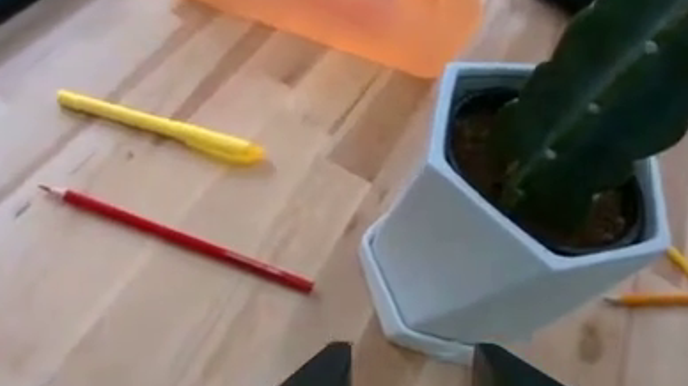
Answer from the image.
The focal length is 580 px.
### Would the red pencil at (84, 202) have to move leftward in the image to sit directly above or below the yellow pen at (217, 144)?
no

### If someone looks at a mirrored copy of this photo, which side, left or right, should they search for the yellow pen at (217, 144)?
right

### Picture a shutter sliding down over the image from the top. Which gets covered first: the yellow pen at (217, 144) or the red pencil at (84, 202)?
the yellow pen

